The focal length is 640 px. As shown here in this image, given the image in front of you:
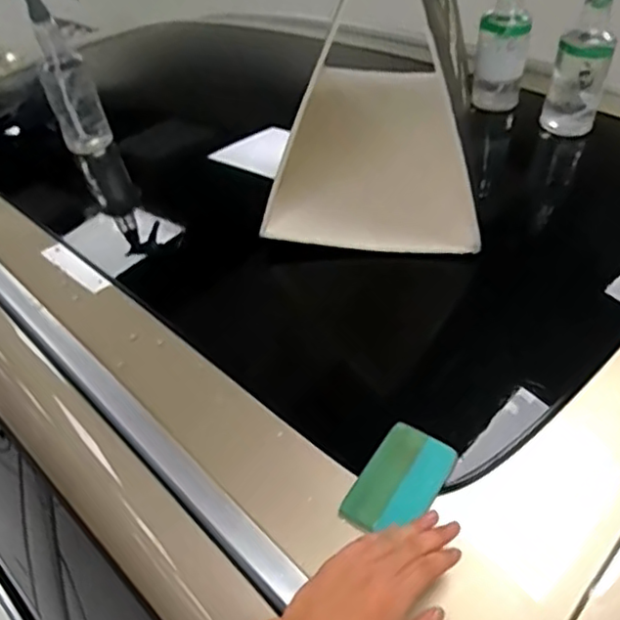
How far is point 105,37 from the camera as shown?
1.385 metres

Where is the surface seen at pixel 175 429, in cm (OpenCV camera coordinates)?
(-17.3, 15.4, 82.4)

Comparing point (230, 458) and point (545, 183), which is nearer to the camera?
point (230, 458)

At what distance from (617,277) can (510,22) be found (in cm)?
50.6

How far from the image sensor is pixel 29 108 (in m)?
1.479

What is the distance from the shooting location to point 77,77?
44.49 inches

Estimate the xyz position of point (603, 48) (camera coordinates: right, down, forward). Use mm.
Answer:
(481, -428, 1048)

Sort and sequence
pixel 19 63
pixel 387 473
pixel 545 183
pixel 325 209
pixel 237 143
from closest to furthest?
pixel 387 473 < pixel 325 209 < pixel 545 183 < pixel 19 63 < pixel 237 143

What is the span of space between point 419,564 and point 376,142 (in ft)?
2.214

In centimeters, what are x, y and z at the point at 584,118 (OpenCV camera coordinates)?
(47.9, -33.4, 111.9)

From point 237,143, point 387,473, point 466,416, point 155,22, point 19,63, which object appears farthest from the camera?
point 237,143

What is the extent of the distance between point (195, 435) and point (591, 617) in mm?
481

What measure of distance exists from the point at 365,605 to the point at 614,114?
95.7 centimetres

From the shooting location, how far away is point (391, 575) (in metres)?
0.530

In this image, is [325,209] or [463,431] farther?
[463,431]

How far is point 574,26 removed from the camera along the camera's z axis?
41.05 inches

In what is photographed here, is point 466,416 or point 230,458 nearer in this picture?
point 230,458

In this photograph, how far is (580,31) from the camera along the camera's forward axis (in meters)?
1.044

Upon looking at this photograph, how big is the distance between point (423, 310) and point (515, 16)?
0.552 m

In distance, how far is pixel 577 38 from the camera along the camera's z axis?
105.2cm

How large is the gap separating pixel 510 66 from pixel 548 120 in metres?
0.134

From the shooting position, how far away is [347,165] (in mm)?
1012

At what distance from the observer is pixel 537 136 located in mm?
1150
